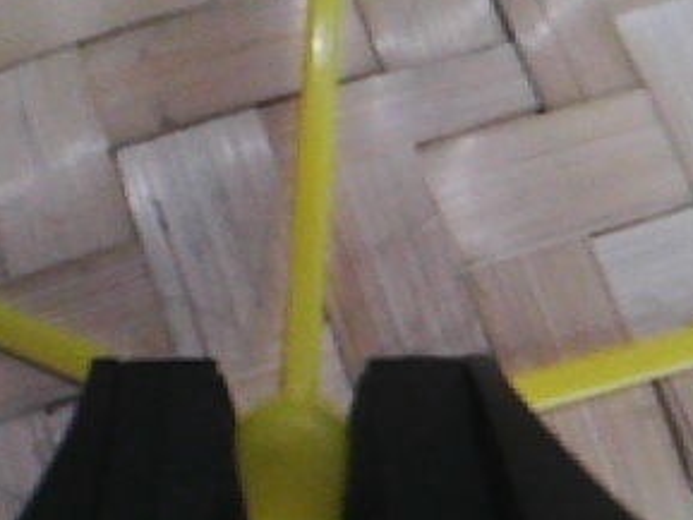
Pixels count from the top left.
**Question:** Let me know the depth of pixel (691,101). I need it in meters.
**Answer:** 0.142 meters

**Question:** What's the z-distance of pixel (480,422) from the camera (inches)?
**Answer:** 4.0 inches

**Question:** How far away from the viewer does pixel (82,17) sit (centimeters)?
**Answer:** 13.8 centimeters

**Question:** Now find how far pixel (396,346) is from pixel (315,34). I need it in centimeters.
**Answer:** 3.8 centimeters

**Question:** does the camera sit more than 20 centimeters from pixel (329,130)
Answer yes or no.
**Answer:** no

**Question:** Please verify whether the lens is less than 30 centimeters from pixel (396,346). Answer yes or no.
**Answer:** yes

